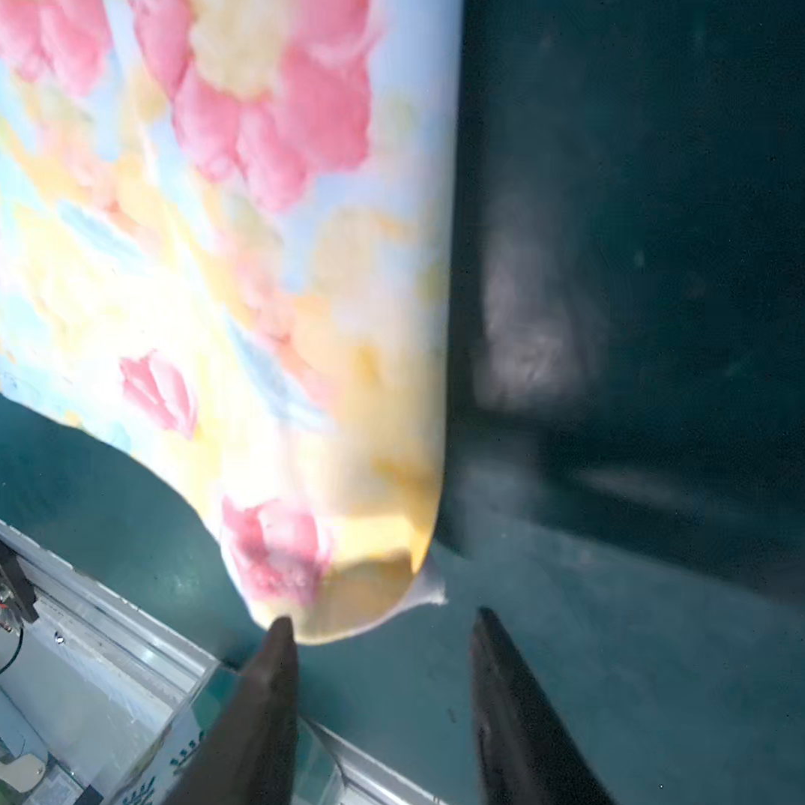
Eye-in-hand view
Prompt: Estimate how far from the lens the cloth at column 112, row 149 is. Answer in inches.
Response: Seen from the camera, the cloth at column 112, row 149 lies at a depth of 4.0 inches.

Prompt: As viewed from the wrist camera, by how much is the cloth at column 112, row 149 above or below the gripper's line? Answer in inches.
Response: Viewed through the wrist-mounted camera, the cloth at column 112, row 149 is displaced vertically from the gripper's boresight by 3.0 inches up.

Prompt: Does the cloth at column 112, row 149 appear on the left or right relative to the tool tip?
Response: From the hand's current position, the cloth at column 112, row 149 is to the left.

